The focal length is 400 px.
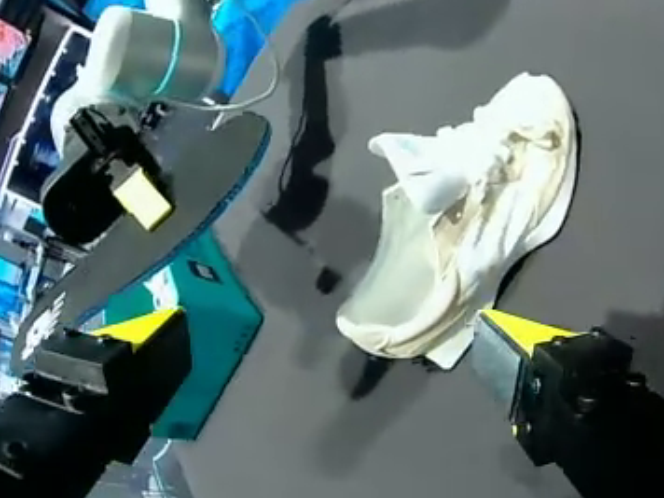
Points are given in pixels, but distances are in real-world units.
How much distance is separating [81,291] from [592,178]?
0.409 m

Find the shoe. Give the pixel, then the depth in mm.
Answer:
[485, 202], 279 mm

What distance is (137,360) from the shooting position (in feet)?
0.268

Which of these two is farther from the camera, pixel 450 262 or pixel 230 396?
pixel 230 396

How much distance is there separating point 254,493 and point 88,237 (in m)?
0.417

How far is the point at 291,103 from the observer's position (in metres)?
0.721

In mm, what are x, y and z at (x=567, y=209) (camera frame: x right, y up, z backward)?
(206, 26, -301)

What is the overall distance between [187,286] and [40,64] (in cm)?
658.0

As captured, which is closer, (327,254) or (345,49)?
(327,254)

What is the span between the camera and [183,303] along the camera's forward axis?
496mm

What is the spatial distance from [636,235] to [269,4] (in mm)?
2521

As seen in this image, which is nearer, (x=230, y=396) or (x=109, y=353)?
(x=109, y=353)

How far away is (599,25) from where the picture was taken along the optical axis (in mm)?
294

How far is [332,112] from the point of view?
1.995 feet

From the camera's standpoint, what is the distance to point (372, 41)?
588 millimetres

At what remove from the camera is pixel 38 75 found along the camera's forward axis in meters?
4.556

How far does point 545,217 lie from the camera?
0.302 meters

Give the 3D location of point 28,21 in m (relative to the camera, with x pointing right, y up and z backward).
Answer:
(-4.861, 3.195, -4.015)
